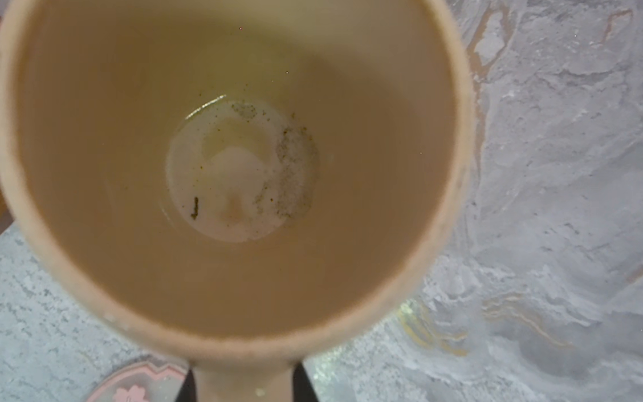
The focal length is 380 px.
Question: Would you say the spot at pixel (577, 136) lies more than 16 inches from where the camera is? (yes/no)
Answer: no

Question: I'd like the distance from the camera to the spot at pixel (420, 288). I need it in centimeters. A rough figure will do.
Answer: 17 centimeters

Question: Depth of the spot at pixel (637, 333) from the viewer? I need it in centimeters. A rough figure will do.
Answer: 19 centimeters

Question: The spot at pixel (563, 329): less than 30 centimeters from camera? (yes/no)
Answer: yes

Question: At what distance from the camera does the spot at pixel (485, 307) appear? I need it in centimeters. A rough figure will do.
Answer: 18 centimeters

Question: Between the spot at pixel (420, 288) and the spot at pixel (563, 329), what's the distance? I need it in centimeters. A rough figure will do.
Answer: 6 centimeters

